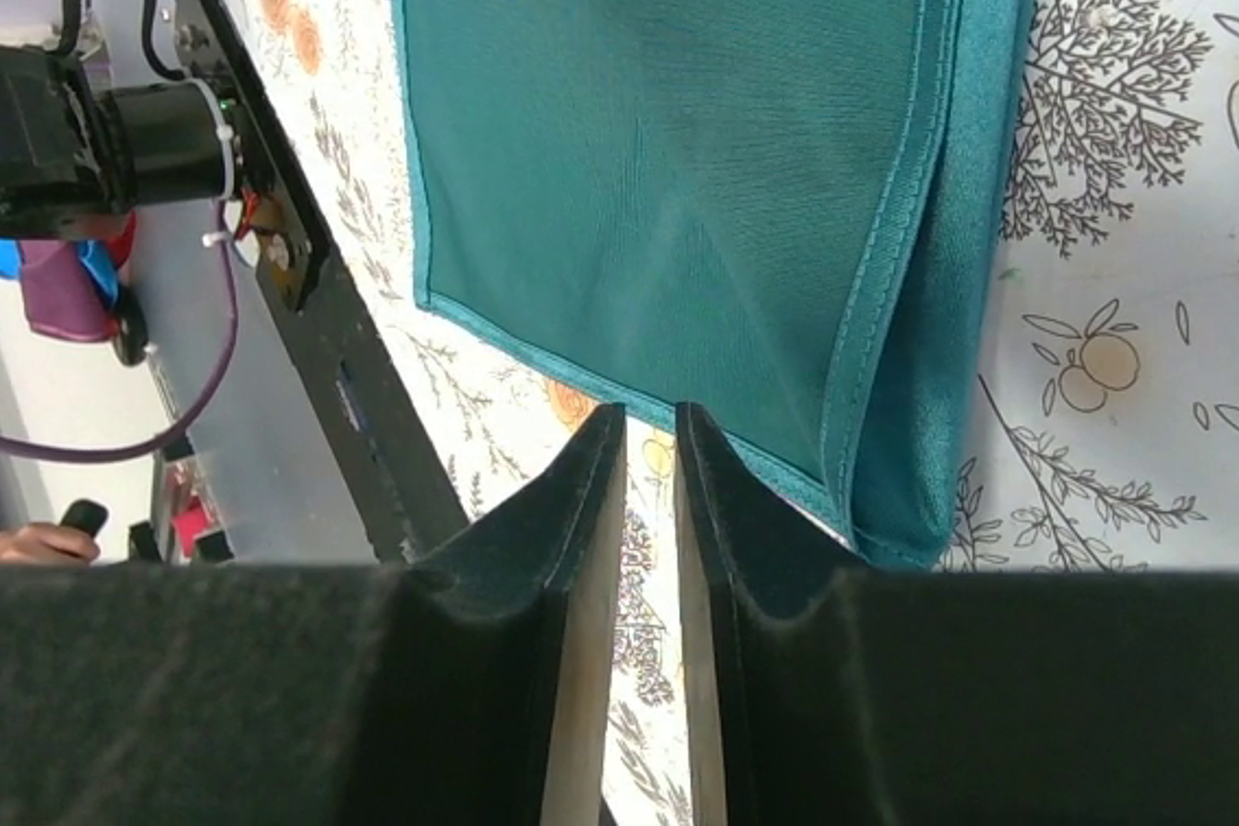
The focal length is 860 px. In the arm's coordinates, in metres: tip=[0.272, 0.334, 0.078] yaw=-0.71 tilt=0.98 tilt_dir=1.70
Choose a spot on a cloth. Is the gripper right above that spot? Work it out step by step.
Cloth: pixel (711, 16)
Going straight down, the gripper lands at: (839, 352)
Error right in the picture ≈ -0.042 m
Error up in the picture ≈ 0.070 m
Picture right, in the arm's axes = (cos(yaw), sin(yaw)) = (cos(-0.71), sin(-0.71)) = (0.758, -0.652)
Picture up, in the arm's axes = (-sin(yaw), cos(yaw)) = (0.652, 0.758)
Move = error right * picture right + error up * picture up = -0.042 * (0.758, -0.652) + 0.070 * (0.652, 0.758) = (0.014, 0.080) m
Goal = tip + move = (0.272, 0.334) + (0.014, 0.080) = (0.286, 0.414) m
Length of the move = sqrt(0.014^2 + 0.080^2) = 0.081 m
Lined up (within 0.02 m)? 0.081 >= 0.02, so no
